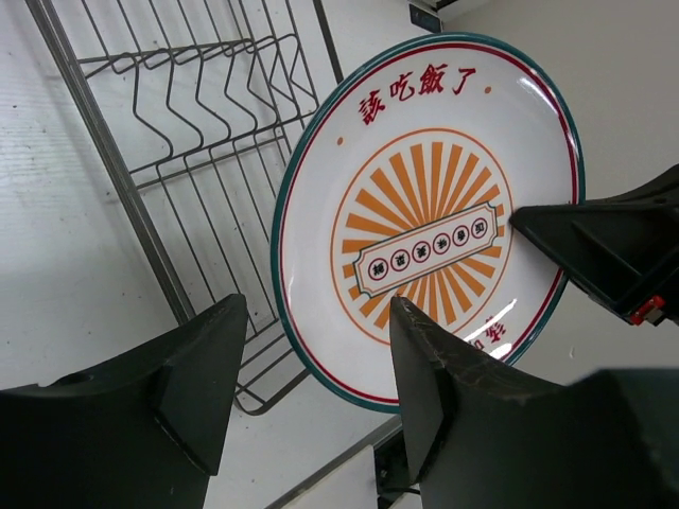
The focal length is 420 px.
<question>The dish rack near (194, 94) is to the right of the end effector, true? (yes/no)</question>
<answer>no</answer>
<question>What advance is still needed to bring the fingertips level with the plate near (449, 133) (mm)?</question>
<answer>104</answer>
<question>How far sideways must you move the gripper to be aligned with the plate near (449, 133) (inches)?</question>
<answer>2.6 right</answer>
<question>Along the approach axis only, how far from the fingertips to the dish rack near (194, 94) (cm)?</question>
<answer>32.6</answer>
